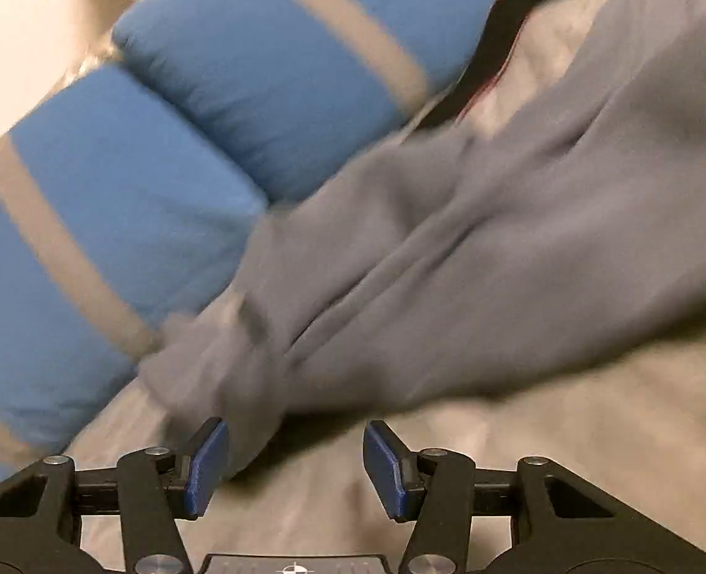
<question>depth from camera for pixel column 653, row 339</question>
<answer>15.3 centimeters, roughly.</answer>
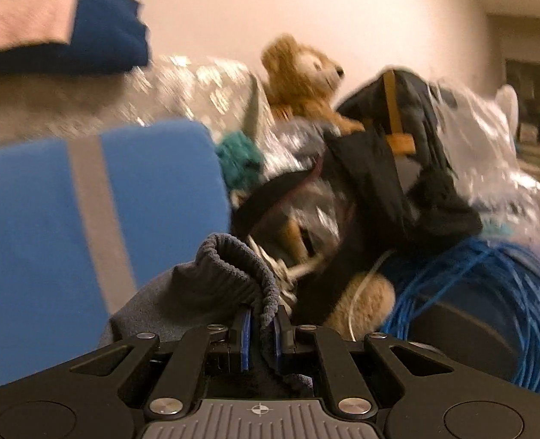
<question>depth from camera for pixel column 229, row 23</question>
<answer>63.4 centimeters, roughly.</answer>
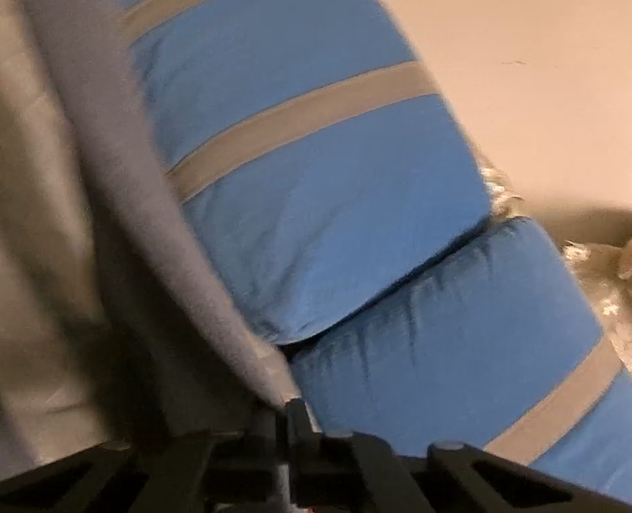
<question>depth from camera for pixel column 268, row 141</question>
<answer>49.3 centimeters, roughly.</answer>
